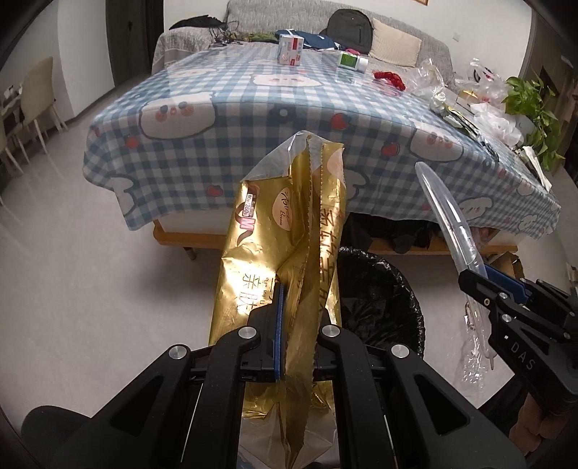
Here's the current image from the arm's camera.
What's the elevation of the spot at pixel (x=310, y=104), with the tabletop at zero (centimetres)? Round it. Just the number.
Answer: 0
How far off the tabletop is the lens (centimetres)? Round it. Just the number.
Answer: 9
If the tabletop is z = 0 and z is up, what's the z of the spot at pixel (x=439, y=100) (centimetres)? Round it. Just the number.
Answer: 3
